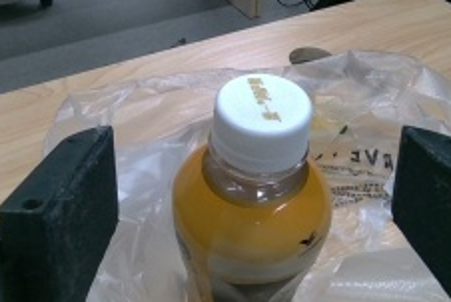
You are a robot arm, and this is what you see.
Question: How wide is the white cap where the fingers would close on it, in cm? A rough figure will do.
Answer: 3 cm.

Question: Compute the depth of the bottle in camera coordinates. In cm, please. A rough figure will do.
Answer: 14 cm.

